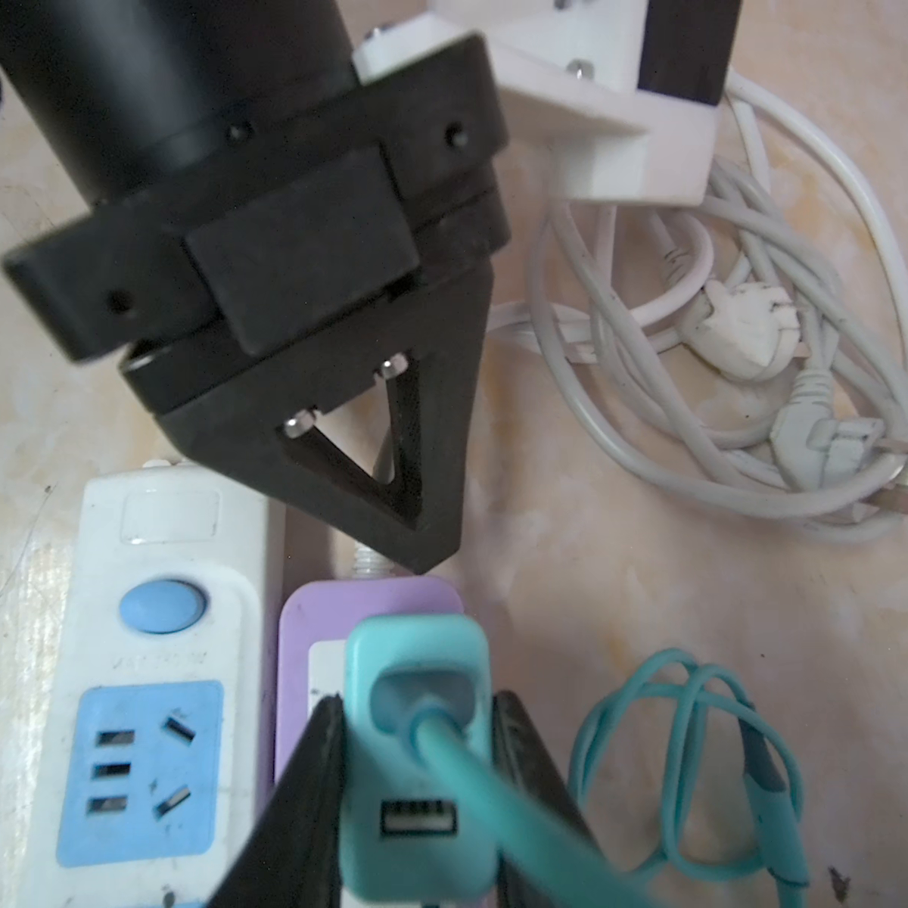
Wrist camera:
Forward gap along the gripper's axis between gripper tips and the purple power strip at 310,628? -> Roughly 1.4 inches.
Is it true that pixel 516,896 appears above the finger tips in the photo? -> No.
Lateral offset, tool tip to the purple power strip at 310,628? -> Left: 1.1 inches.
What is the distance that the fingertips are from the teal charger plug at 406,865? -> Roughly 0.9 inches.
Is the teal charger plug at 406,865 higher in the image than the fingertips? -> No.
